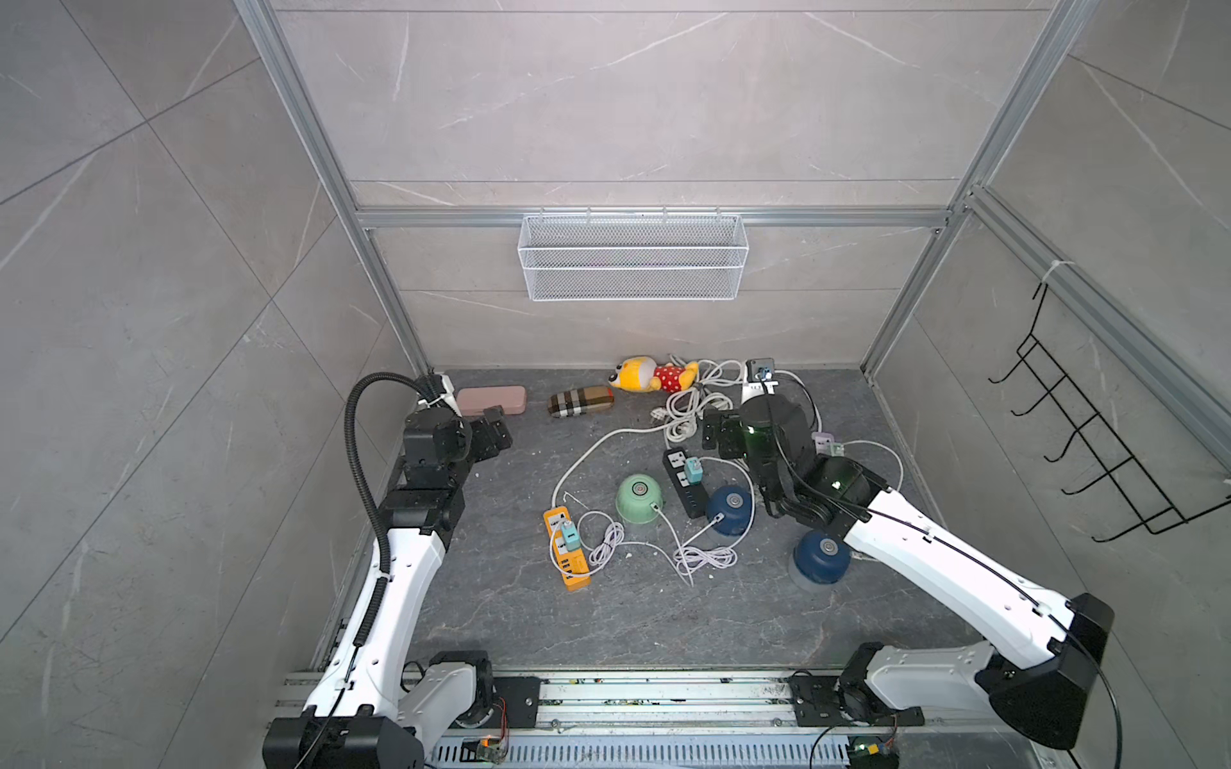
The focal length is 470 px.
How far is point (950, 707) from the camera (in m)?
0.539
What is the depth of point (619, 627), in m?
0.831
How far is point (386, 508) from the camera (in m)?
0.531
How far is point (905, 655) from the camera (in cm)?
61.0
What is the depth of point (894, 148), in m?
0.862
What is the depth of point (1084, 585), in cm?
70.4
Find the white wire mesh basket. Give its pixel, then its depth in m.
(583, 264), 0.901 m
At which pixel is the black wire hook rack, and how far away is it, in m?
(1157, 516), 0.593 m
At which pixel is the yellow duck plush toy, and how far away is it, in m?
(640, 372), 1.115 m
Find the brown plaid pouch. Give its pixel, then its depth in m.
(574, 403), 1.123 m
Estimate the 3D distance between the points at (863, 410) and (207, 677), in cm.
131.5
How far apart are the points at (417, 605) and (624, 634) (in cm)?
44.7
